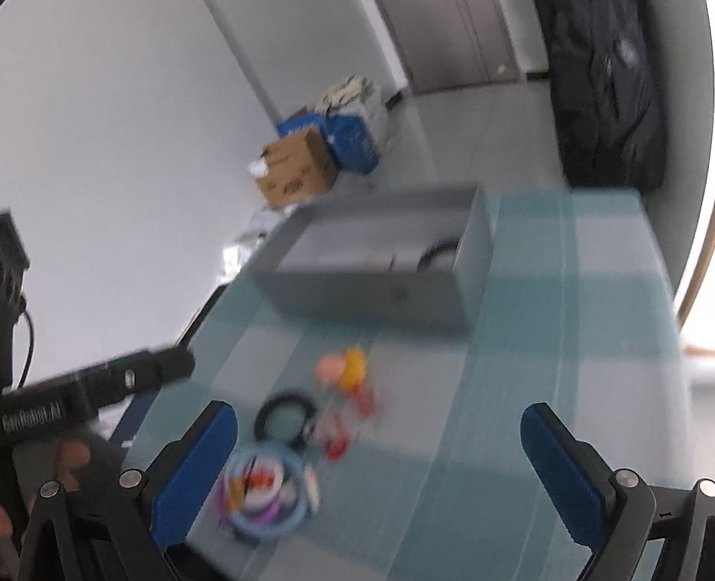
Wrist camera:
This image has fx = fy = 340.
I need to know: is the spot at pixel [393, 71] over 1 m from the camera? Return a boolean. True
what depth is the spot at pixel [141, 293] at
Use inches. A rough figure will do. 37 in.
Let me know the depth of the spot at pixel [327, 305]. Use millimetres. 258 mm.
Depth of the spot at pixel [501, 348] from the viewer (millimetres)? 197 mm.
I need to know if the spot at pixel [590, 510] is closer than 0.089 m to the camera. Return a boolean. True
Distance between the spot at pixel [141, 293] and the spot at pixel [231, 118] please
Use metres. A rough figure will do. 0.72 m.
